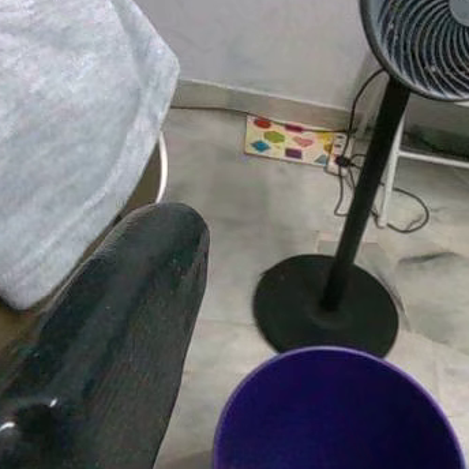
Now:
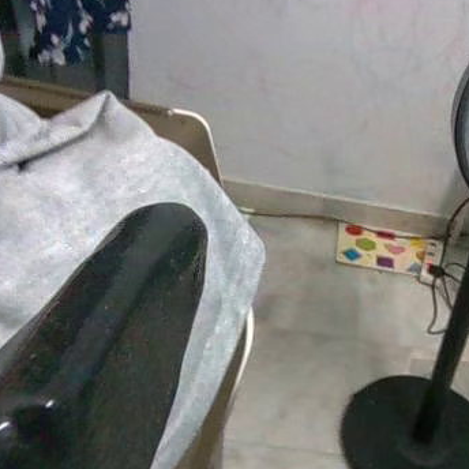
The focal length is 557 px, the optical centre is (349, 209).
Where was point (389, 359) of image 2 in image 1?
[298, 241]
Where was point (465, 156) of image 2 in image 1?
[370, 22]
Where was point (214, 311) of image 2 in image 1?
[134, 102]
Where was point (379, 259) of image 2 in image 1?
[288, 151]
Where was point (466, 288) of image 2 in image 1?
[370, 160]
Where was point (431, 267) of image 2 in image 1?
[338, 158]
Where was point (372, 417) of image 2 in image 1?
[283, 290]
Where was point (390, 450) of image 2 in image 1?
[299, 317]
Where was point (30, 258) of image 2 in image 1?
out of view
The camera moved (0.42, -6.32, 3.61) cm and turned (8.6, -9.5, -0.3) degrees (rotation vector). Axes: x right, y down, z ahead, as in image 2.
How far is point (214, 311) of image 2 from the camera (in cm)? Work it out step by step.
Same point in image 1: (134, 102)
Lens distortion: small
Corrected for the turn = (134, 102) rotated by (-8.6, 9.5, 0.3) degrees = (238, 189)
Shift in y = 189 - 311 = -122 px
Pixels from centre = 189 - 209 = -20 px
Depth = (focal length × move down - pixels from centre × move ahead) / shift = (557 × (-6.32) - (-20) × 3.61) / (-122) = (-3520.24 - (-72.2)) / (-122) = -3448.04 / (-122) = 28.3 cm
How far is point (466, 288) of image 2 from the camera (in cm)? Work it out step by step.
Same point in image 1: (370, 160)
Lens distortion: small
Corrected for the turn = (370, 160) rotated by (-8.6, 9.5, 0.3) degrees = (464, 244)
Shift in y = 244 - 288 = -44 px
Pixels from centre = 244 - 209 = 35 px
Depth = (focal length × move down - pixels from centre × move ahead) / shift = (557 × (-6.32) - 35 × 3.61) / (-44) = (-3520.24 - 126.35) / (-44) = -3646.59 / (-44) = 82.9 cm
